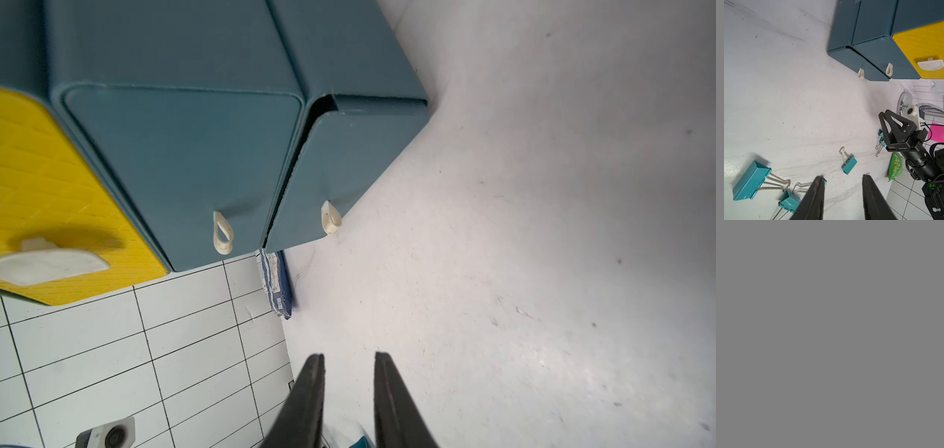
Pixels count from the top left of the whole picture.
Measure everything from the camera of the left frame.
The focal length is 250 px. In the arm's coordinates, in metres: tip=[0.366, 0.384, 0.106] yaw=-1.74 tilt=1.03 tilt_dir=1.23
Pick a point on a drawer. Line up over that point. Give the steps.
Drawer: pixel (194, 155)
Spot straight below the gripper: (486, 296)
Offset right in the image ~ -0.061 m
Offset up in the image ~ 0.070 m
Image right, in the arm's axes = (cos(yaw), sin(yaw)) = (cos(-1.74), sin(-1.74)) = (-0.168, -0.986)
Image up, in the arm's axes = (-sin(yaw), cos(yaw)) = (0.986, -0.168)
Move = offset right * image right + offset up * image up = -0.061 * (-0.168, -0.986) + 0.070 * (0.986, -0.168) = (0.079, 0.048) m
New position = tip + move = (0.366, 0.384) + (0.079, 0.048) = (0.445, 0.432) m
Length of the move = sqrt(0.079**2 + 0.048**2) = 0.092 m
Already lined up (within 0.02 m)? 0.092 >= 0.02, so no
